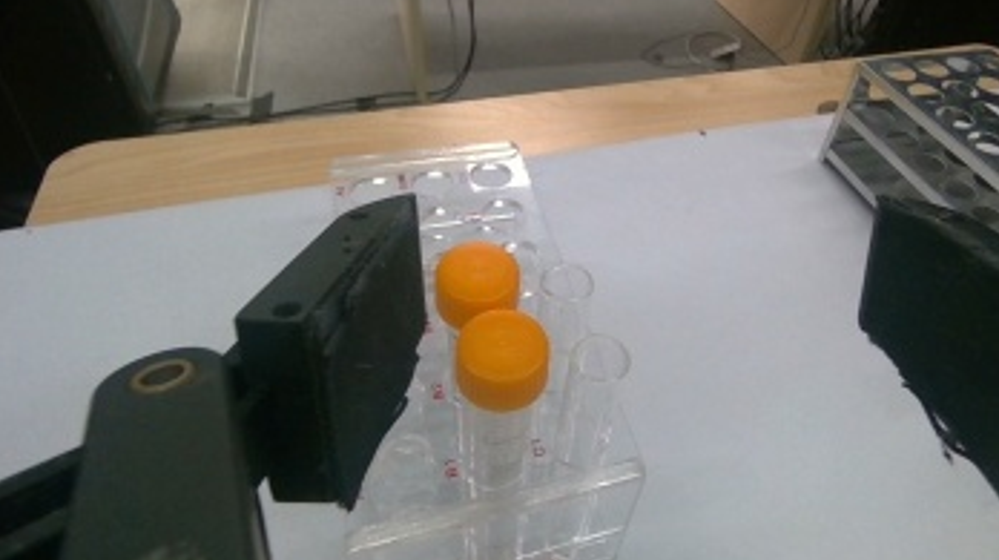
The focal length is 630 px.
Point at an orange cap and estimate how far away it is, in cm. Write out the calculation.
Location: (500, 340)
Endpoints: (502, 311), (502, 409)
Size in the image = 409 - 311 = 98 px
True size ≈ 2.1 cm
Depth = focal length * true size / size in the image = 630 * 2.1 / 98 = 13.5 cm
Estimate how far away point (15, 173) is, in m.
1.093
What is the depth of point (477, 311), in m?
0.147
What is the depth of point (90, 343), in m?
0.264
